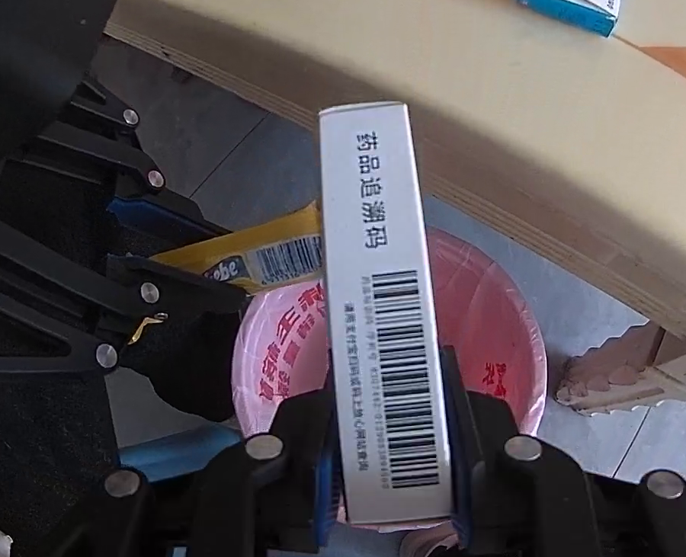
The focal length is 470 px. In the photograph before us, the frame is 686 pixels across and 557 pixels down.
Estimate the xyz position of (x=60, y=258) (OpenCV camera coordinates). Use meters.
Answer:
(-0.082, -0.004, 0.118)

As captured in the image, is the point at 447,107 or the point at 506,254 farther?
the point at 506,254

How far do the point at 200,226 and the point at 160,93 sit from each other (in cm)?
84.9

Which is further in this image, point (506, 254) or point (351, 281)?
point (506, 254)

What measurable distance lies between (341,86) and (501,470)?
8.66 inches

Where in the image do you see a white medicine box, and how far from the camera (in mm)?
(385, 277), 87 mm

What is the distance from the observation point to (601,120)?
0.20 m

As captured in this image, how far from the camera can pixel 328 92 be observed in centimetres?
25.2

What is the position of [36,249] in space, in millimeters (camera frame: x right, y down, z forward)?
(-87, -6, 112)

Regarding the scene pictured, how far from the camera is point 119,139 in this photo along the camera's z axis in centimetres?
16.1

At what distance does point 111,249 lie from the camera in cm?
23.3

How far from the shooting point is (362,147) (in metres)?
0.09

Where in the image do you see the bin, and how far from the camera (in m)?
[498,323], 0.410 m

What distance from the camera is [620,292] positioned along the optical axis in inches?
10.78

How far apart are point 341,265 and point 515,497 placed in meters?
0.05

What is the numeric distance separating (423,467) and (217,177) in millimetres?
767

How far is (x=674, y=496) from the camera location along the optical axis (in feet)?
0.19

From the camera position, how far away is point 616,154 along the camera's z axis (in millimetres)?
196
